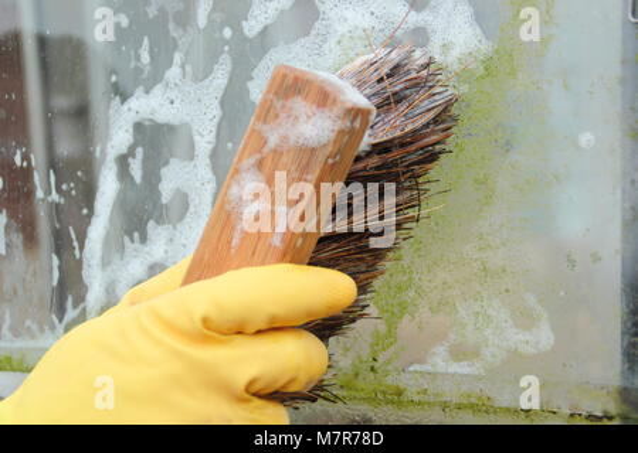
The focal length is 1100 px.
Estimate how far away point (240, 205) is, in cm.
48.4
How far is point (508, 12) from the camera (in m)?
0.637
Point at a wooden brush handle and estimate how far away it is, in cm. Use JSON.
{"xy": [280, 159], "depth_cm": 47.6}
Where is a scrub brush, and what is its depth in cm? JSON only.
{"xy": [335, 160], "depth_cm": 47.2}
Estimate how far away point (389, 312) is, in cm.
67.4
